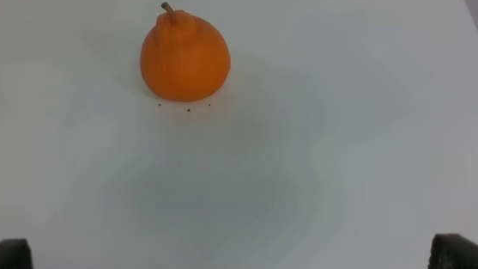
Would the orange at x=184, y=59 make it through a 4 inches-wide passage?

yes

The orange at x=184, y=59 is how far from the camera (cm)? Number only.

44.5

